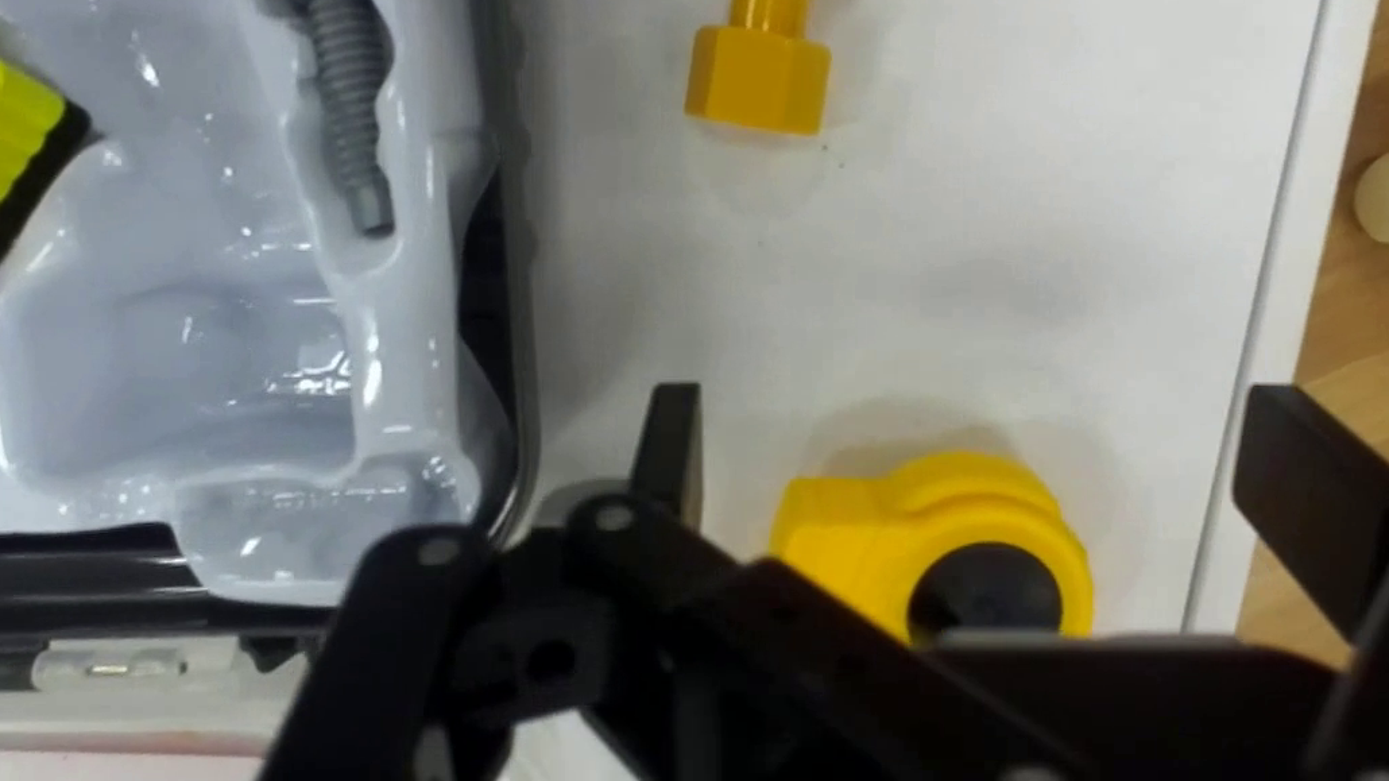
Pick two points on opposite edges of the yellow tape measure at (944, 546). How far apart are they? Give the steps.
Physical size ≈ 6.0 cm
Edge pixels: (769, 553), (1080, 541)
Apparent size = √((1080 - 769)² + (553 - 541)²) = 311 px
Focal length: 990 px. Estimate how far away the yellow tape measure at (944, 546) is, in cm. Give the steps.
Distance = focal length × physical size / apparent size = 990 × 6.0 / 311 = 19.1 cm
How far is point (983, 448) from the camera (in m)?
0.22
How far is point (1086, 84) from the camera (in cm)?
20.9
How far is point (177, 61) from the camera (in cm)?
20.3
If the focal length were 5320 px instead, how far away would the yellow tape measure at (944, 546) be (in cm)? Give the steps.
Distance = focal length × physical size / apparent size = 5320 × 6.0 / 311 = 102.6 cm
